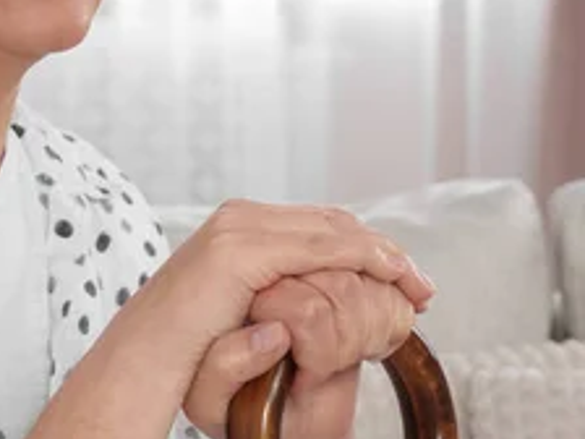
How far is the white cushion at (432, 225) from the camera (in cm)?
236.2
